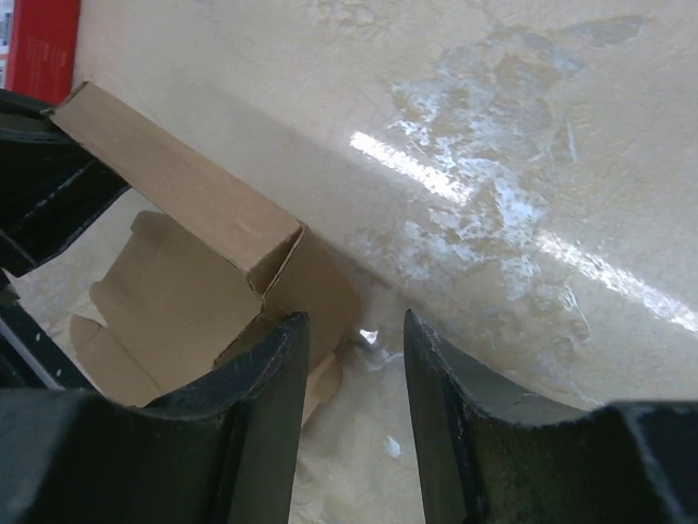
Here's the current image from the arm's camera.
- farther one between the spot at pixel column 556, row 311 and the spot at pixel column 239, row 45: The spot at pixel column 239, row 45
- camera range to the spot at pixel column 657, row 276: 0.178 m
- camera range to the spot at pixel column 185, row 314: 0.260 m
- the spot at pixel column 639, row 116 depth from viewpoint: 0.184 m
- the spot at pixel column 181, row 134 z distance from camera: 0.285 m
